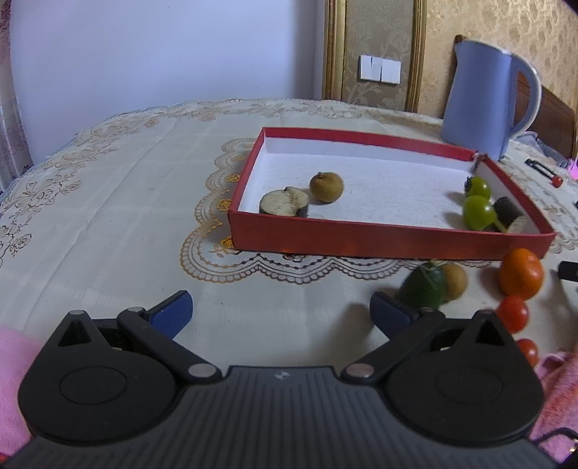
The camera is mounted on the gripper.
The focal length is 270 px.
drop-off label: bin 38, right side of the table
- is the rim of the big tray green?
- no, it's dark red
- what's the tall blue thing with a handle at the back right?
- a pitcher or kettle
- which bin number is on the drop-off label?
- bin 38
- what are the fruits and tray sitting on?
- a table with a white patterned cloth
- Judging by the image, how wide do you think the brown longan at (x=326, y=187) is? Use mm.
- 30 mm
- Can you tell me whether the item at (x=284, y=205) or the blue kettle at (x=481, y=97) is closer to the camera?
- The item at (x=284, y=205)
